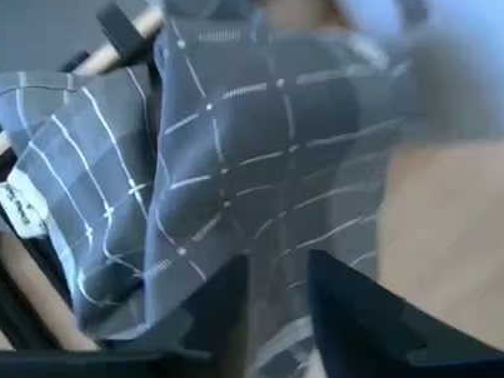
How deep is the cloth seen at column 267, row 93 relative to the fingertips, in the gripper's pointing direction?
About 1 inch
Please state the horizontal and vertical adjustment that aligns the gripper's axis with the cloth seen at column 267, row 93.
Left 0.005 meters, then up 0.044 meters
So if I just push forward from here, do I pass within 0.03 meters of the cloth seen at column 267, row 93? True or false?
False
